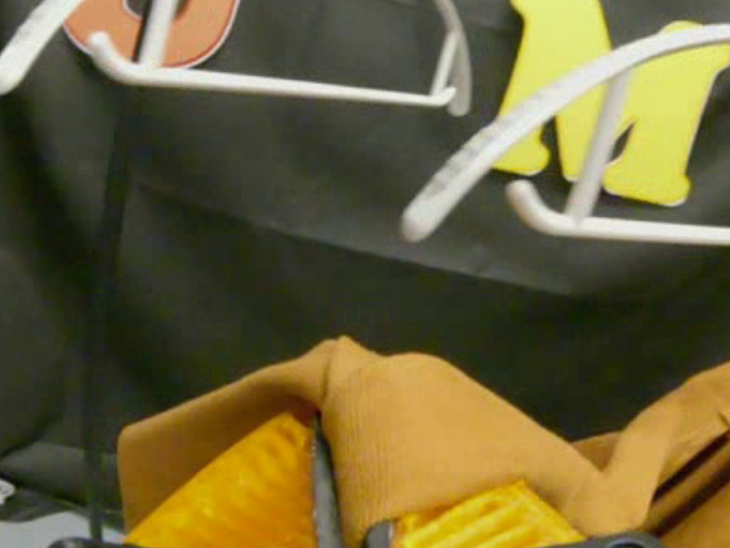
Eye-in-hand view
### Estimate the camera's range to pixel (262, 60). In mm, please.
666

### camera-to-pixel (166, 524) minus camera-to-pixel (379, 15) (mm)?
-546

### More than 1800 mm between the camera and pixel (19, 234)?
Nope.

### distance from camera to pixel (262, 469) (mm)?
115

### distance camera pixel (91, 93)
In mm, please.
703

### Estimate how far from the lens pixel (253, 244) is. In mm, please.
776

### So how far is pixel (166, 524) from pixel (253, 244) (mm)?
699

